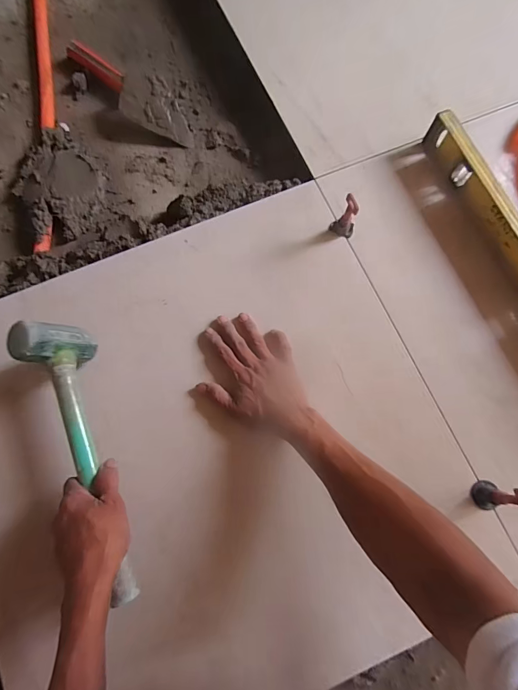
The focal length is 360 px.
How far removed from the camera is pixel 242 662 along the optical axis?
16.25 inches

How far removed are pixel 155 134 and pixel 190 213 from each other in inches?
7.67

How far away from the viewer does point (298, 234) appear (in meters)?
0.544

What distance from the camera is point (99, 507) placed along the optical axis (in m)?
0.352

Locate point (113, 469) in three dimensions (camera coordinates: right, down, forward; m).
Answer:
(-0.164, 0.139, 0.396)

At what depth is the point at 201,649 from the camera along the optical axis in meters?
0.407

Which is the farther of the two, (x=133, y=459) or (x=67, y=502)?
(x=133, y=459)

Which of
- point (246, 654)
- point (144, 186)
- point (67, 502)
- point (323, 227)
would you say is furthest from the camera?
point (144, 186)

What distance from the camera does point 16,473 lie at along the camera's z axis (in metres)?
0.451

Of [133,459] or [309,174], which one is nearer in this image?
[133,459]

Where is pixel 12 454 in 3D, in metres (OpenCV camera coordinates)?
(-0.317, 0.141, 0.452)

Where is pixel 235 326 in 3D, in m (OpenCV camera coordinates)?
(-0.032, -0.025, 0.485)

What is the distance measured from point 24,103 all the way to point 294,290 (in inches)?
24.20

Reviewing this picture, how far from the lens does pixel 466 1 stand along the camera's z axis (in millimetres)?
671

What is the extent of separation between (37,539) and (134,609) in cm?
15.8

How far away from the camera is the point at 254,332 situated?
47.9 cm

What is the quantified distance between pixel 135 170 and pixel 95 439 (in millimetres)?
456

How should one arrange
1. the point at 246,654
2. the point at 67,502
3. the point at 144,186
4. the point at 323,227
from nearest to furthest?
the point at 67,502 → the point at 246,654 → the point at 323,227 → the point at 144,186

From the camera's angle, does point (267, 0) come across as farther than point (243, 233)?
Yes

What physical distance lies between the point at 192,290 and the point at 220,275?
49 millimetres

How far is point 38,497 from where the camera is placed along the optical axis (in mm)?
453

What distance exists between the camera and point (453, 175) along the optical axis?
1.770ft

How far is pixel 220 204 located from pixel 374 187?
23.3cm
